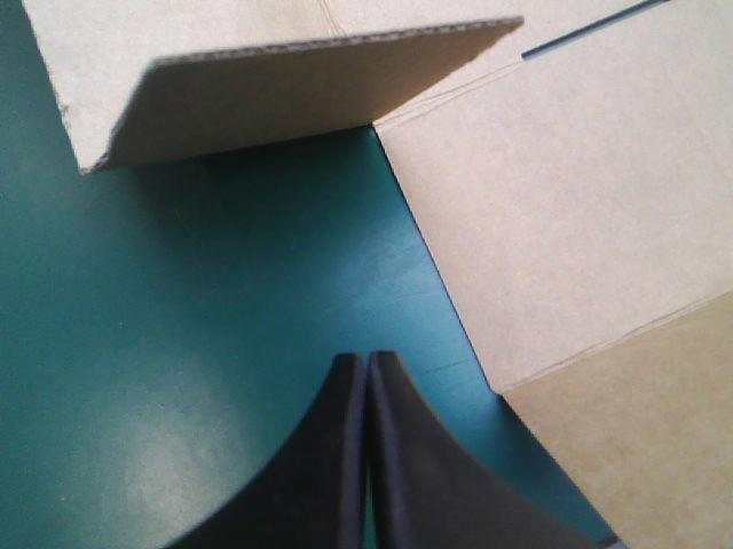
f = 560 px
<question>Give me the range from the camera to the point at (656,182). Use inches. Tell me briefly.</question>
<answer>Its depth is about 7.7 inches.</answer>
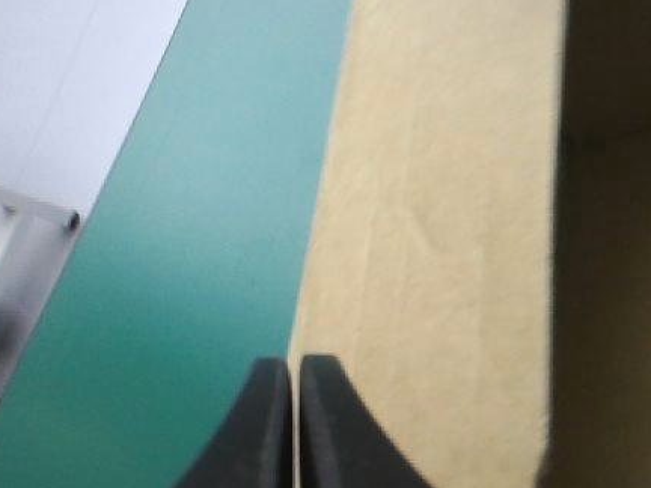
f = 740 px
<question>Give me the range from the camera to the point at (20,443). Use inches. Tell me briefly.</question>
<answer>Its depth is about 24.7 inches.</answer>
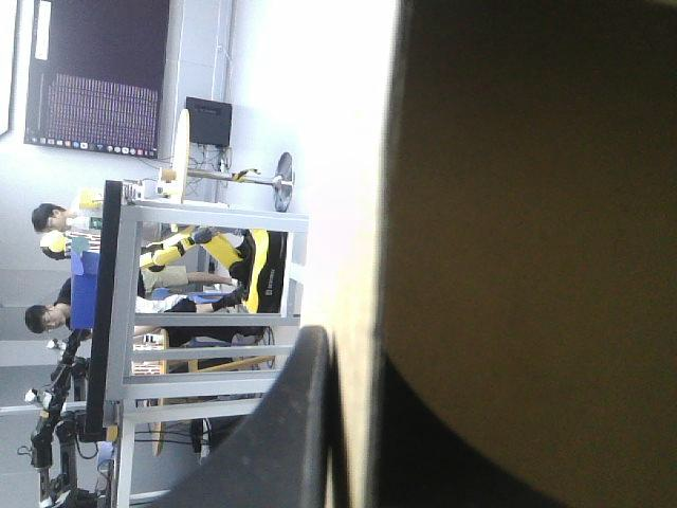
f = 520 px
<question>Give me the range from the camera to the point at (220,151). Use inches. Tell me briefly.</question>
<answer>Its depth is about 181.3 inches.</answer>
